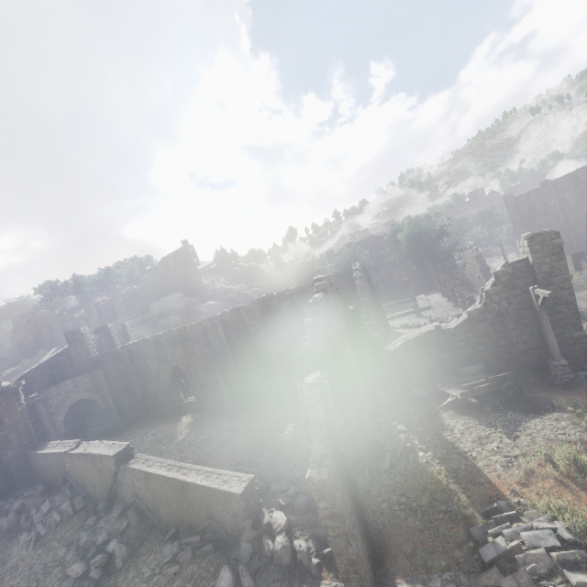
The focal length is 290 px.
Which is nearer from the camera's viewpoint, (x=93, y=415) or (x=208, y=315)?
(x=93, y=415)

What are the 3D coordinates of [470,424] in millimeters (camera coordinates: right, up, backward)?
(7592, -5591, -12555)

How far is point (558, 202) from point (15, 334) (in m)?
104

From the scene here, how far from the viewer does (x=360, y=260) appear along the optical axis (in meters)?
49.4

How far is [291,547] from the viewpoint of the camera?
9.40m

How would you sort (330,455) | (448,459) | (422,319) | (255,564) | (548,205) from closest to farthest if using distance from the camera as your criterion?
(330,455), (255,564), (448,459), (422,319), (548,205)

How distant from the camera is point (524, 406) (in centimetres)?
1279

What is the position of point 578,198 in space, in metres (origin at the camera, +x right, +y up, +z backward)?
(42.51, 14.17, -43.81)

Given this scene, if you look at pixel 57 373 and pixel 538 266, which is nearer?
pixel 538 266

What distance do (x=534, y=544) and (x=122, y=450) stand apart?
14576mm

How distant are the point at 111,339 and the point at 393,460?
2804 cm

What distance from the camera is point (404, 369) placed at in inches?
688

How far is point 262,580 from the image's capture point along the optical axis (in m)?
9.00

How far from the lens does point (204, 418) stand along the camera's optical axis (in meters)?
20.8

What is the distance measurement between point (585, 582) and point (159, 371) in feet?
80.0

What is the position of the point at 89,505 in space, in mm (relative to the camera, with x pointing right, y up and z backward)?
(-9783, -10179, -14070)

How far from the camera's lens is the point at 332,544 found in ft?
25.0

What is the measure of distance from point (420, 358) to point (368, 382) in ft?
16.3

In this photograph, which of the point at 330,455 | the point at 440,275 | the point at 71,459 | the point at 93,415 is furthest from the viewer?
the point at 440,275

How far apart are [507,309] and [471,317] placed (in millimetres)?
1704

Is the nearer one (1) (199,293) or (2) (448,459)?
(2) (448,459)

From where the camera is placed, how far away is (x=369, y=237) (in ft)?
190

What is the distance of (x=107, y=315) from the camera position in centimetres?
5775
